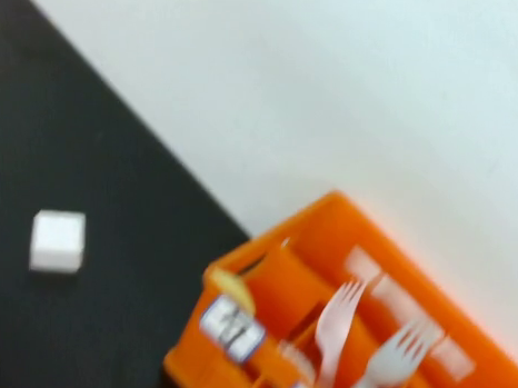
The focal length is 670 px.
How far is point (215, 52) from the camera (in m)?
0.574
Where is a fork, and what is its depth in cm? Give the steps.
Position in the image: (338, 314)
Edges: (315, 329), (346, 338)
Size in pixels = sqrt((346 - 315)^2 + (338 - 329)^2) = 32 px
Actual size: about 2.2 cm
Depth = focal length * actual size / size in pixels = 670 * 2.2 / 32 = 46.1 cm
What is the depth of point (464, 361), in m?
0.517
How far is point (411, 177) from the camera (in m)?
0.518
